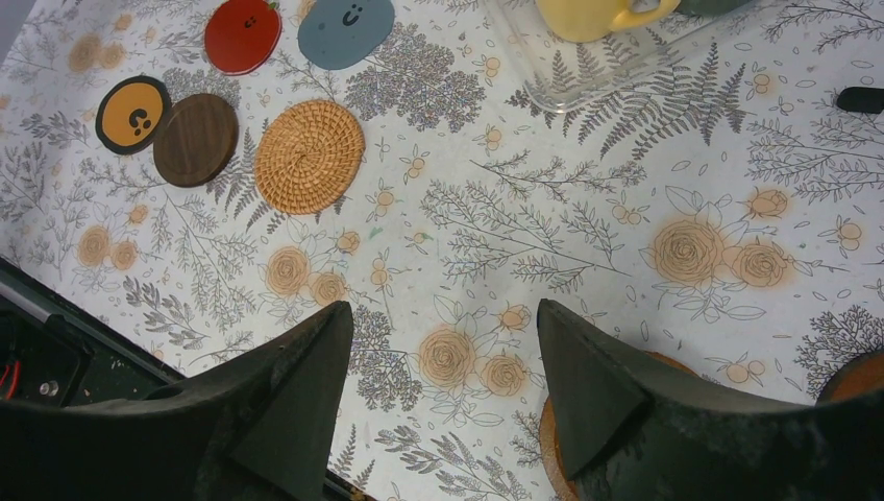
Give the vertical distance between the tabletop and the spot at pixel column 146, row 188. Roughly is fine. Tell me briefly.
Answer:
It's 0 cm up.
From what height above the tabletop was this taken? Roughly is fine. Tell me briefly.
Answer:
The camera is at 31 cm.
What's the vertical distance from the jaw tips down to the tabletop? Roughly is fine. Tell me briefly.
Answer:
I'd estimate 16 cm.
